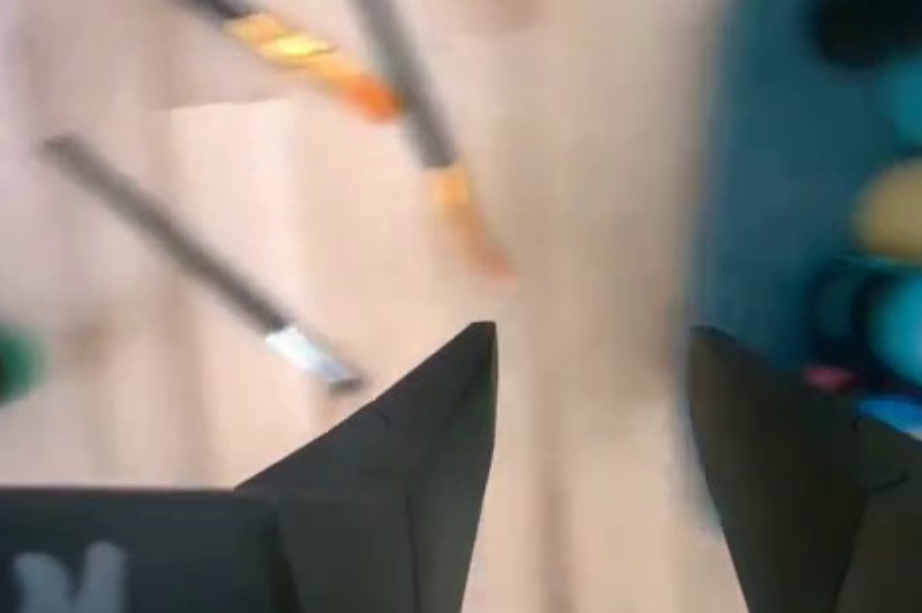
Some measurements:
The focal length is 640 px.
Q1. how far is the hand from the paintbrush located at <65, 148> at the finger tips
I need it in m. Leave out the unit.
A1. 0.232

